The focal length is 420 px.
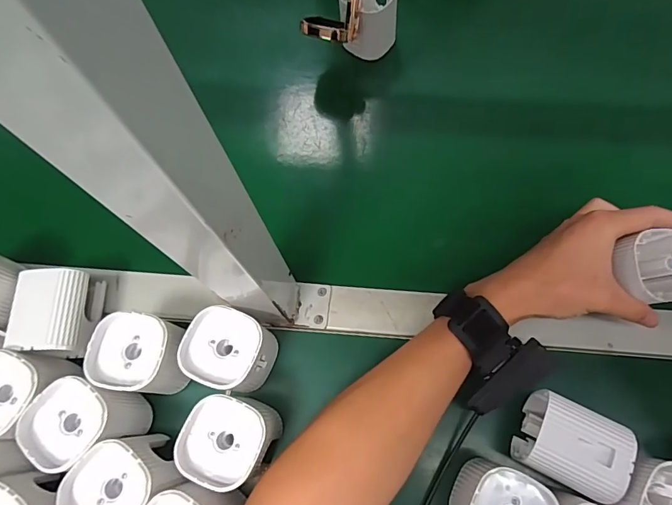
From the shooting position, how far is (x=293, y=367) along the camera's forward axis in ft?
1.187

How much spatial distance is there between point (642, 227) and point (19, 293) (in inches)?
19.03

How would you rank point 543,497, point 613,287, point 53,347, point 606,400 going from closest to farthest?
point 543,497 < point 613,287 < point 53,347 < point 606,400

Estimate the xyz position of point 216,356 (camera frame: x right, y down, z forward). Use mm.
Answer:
(-85, 76, 315)

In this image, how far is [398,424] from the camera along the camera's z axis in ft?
0.925

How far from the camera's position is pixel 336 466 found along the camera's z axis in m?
0.268

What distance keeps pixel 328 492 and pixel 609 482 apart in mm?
185

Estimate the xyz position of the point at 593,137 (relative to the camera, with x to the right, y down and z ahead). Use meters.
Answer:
(0.277, -0.122, 0.435)

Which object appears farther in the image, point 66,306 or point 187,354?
point 66,306

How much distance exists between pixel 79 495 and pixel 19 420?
0.066m

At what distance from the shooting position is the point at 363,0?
43.5cm

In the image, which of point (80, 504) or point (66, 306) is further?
point (66, 306)

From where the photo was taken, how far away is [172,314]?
387 mm

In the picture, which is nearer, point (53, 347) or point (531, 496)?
point (531, 496)

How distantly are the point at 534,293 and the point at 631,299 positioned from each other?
0.077 m

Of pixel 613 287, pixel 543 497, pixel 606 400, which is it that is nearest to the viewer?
pixel 543 497

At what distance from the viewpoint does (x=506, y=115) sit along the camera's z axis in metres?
0.483

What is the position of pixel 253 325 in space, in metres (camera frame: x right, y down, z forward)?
(-0.058, 0.053, 0.312)

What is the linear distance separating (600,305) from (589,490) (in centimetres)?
12.7

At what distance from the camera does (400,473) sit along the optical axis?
0.282 meters

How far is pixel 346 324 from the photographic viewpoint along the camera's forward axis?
370 millimetres

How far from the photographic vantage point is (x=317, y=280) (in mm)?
384

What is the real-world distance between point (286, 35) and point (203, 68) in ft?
0.393
